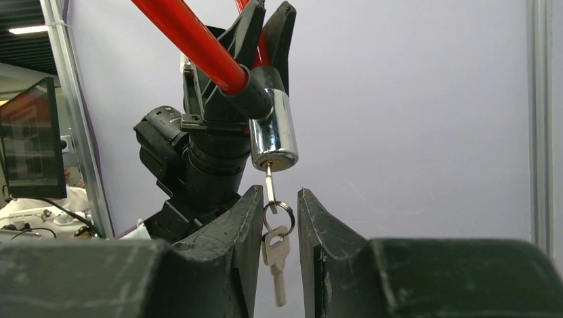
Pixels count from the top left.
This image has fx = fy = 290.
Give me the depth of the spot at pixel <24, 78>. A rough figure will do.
3.55m
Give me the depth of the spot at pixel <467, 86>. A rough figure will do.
0.66m
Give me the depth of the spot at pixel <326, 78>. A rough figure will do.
0.65m
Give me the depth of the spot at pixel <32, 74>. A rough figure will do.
3.66m
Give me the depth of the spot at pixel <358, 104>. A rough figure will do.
0.65m
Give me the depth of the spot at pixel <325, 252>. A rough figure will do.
0.07m
